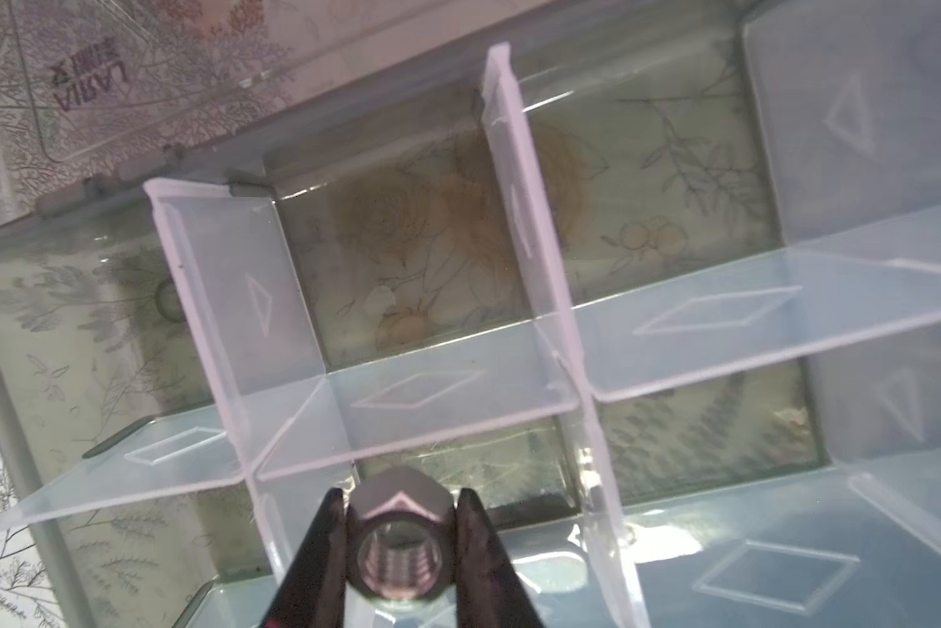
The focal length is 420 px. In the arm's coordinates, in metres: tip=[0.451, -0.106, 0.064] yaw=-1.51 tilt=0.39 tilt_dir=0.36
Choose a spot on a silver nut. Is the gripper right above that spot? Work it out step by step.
Silver nut: pixel (401, 506)
Spot straight below the gripper: (407, 502)
Error right in the image ≈ 0.000 m
Error up in the image ≈ 0.006 m
Image right, in the arm's axes = (cos(yaw), sin(yaw)) = (cos(-1.51), sin(-1.51)) = (0.061, -0.998)
Image up, in the arm's axes = (-sin(yaw), cos(yaw)) = (0.998, 0.061)
Move = error right × image right + error up × image up = 0.000 × (0.061, -0.998) + 0.006 × (0.998, 0.061) = (0.006, 0.000) m
New position = tip + move = (0.451, -0.106) + (0.006, 0.000) = (0.457, -0.106) m
Length of the move = √(0.006² + 0.000²) = 0.006 m
Lined up (within 0.02 m)? 0.006 < 0.02, so yes
